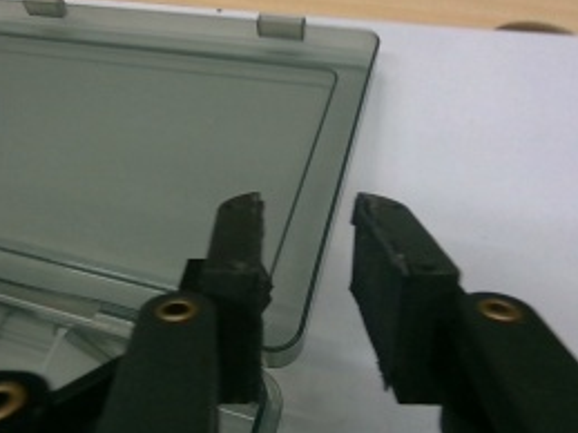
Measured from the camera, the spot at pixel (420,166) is 17.3 cm away.
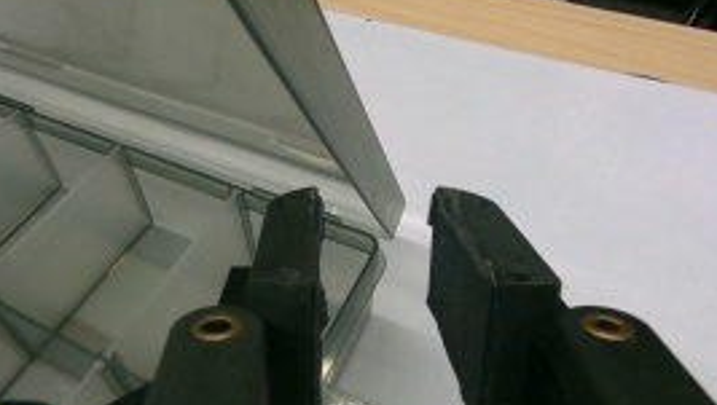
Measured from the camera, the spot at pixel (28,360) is 18.4 cm away.
